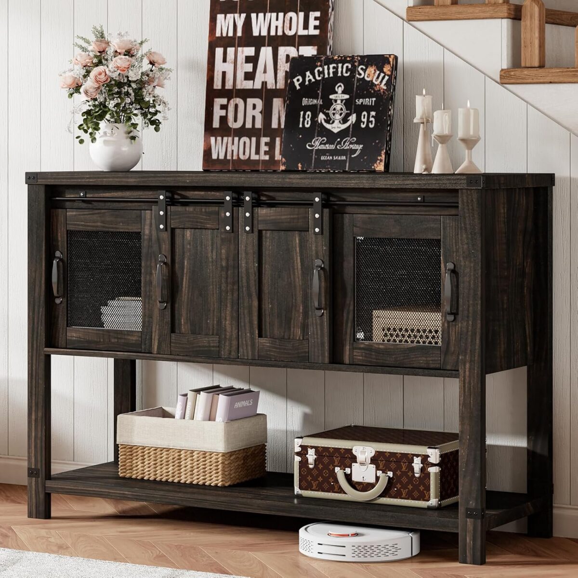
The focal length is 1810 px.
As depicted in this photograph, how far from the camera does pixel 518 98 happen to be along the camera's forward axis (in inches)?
215

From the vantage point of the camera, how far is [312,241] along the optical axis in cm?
515

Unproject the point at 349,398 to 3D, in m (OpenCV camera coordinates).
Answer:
(0.20, 0.36, 5.90)

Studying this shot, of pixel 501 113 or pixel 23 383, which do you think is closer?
pixel 501 113

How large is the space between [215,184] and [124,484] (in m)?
1.05

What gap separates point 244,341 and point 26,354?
163 centimetres

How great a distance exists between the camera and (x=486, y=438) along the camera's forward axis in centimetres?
563

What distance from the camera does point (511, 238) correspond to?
5.11 meters

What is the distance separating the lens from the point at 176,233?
543 centimetres

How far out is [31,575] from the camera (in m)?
4.77

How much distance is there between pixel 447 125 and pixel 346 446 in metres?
0.98

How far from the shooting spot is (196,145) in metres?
6.15

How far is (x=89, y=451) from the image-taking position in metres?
6.57

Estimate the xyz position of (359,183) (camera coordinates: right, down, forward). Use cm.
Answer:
(20, -29, 500)

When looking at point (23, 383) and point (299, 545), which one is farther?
point (23, 383)

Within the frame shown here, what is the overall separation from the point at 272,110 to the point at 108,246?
0.73 metres

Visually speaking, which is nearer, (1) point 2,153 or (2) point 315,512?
(2) point 315,512

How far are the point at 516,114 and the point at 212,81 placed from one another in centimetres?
110

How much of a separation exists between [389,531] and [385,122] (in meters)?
1.26

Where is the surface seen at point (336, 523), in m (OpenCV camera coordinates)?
(0.14, 0.69, 5.31)

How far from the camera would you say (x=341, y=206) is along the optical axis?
202 inches
